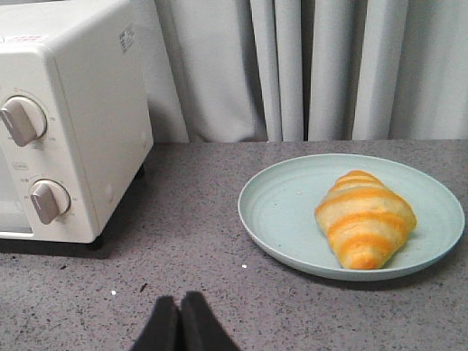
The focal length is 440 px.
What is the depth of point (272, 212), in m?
0.460
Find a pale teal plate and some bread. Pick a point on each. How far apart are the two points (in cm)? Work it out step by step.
Pale teal plate: pixel (280, 198), depth ≈ 47.9 cm
Bread: pixel (366, 221), depth ≈ 36.9 cm
Gap in the image plane ≈ 5.1 cm
Depth gap = 47.9 − 36.9 = 11.0 cm
Straight-line distance = √(gap in the image plane² + depth gap²) = √(5.1² + 11.0²) = 12.1 cm
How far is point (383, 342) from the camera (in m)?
0.318
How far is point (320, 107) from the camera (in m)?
0.576
